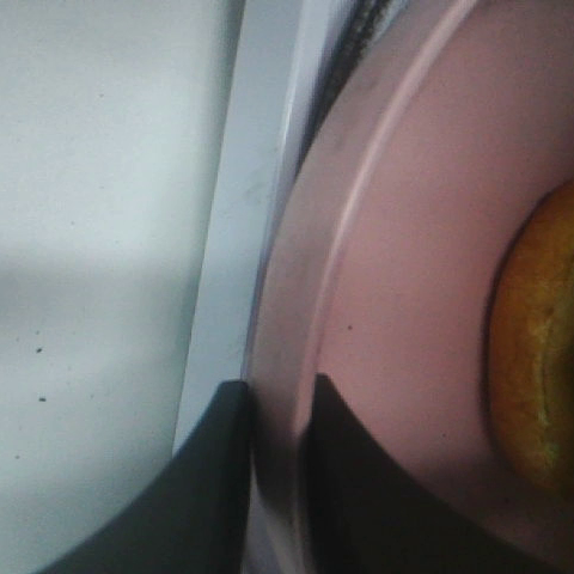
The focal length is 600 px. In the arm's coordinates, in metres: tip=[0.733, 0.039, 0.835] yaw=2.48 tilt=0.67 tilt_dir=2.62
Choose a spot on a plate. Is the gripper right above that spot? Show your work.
Plate: pixel (410, 238)
Where the gripper would land: (122, 325)
Error right in the picture ≈ 0.045 m
Error up in the picture ≈ 0.030 m
Picture right, in the arm's axes = (cos(yaw), sin(yaw)) = (cos(2.48), sin(2.48)) = (-0.789, 0.614)
Picture up, in the arm's axes = (-sin(yaw), cos(yaw)) = (-0.614, -0.789)
Move = error right × picture right + error up × picture up = 0.045 × (-0.789, 0.614) + 0.030 × (-0.614, -0.789) = (-0.054, 0.004) m
Target = tip + move = (0.733, 0.039) + (-0.054, 0.004) = (0.679, 0.043) m
Distance to move = √((-0.054)² + 0.004²) = 0.054 m
Lined up (within 0.02 m)? 0.054 ≥ 0.02, so no
